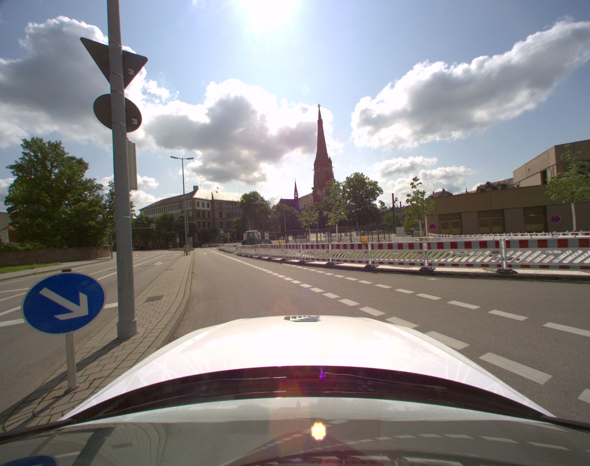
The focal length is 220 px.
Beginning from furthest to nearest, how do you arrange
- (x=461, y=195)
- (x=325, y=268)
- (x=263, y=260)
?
(x=461, y=195)
(x=263, y=260)
(x=325, y=268)

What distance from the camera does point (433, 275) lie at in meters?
7.47

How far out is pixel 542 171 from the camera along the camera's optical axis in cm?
1982

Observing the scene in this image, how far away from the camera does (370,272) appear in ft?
28.1

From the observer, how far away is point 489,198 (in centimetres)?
1962

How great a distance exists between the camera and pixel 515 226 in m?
18.8

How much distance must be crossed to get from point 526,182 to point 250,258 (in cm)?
2861

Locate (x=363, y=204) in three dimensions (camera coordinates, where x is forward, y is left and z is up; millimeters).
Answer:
(70496, -20633, 8643)

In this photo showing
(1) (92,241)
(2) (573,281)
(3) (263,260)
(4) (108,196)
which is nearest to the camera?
(2) (573,281)

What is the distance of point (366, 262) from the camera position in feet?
32.4

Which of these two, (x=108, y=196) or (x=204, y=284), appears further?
(x=108, y=196)

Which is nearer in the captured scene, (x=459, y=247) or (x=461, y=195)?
(x=459, y=247)

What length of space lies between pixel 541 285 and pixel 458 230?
1823cm

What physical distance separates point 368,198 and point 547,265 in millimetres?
64271

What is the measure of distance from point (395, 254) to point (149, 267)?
17.9 m

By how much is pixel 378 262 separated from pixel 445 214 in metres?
16.7

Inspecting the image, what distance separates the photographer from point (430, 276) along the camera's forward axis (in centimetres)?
723

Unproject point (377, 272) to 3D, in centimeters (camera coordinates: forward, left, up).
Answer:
(858, -303, -159)

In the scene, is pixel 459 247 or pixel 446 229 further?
pixel 446 229

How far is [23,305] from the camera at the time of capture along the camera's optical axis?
660cm

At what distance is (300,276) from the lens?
826cm

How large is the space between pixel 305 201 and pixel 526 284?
1878 centimetres

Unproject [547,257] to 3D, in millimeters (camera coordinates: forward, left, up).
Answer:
(8323, -9356, -949)
